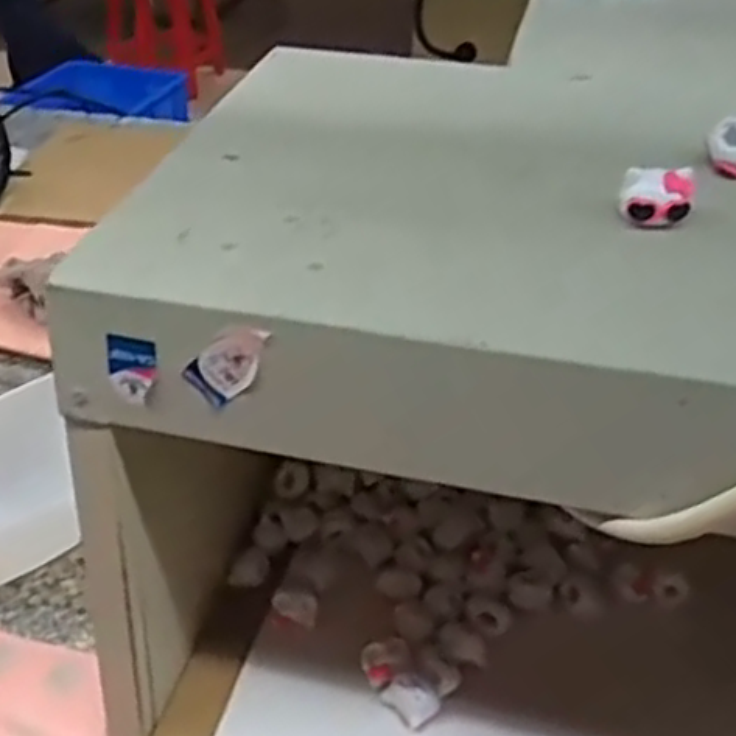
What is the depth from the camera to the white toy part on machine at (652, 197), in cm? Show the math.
Opposite edges: (618, 196), (695, 196)
True size parallel to the image plane ≈ 3.0 cm
Size in the image = 695 − 618 = 77 px
Focal length ≈ 1020 px
Depth = focal length × true size ÷ size in the image = 1020 × 3.0 ÷ 77 = 39.7 cm
